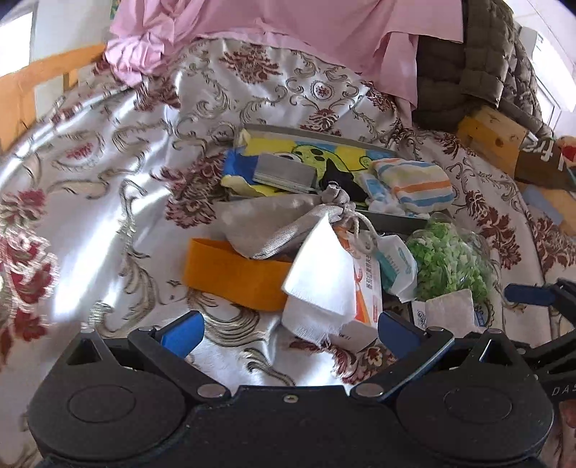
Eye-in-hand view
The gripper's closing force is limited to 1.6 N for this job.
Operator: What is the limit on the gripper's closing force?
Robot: 1.6 N
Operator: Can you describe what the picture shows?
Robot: A pile of assorted items, including cloths and packages, sits on a patterned bedspread, with black gripper parts in the foreground.
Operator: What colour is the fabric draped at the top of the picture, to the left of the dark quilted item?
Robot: It is pink.
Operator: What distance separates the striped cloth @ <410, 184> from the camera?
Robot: approximately 15.1 in
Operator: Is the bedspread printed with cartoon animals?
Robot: No, the bedspread has a floral and leafy pattern.
